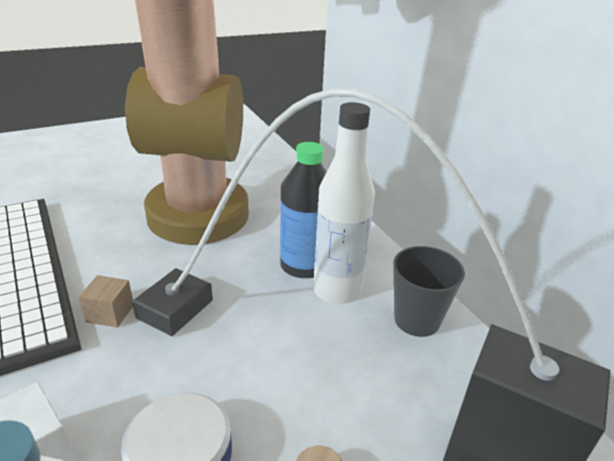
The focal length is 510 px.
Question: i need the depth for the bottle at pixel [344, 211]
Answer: 52.6 centimeters

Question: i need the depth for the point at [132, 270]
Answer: 63.9 centimeters

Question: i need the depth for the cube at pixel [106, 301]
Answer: 54.0 centimeters

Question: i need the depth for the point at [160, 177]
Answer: 82.6 centimeters

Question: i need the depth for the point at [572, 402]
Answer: 34.1 centimeters

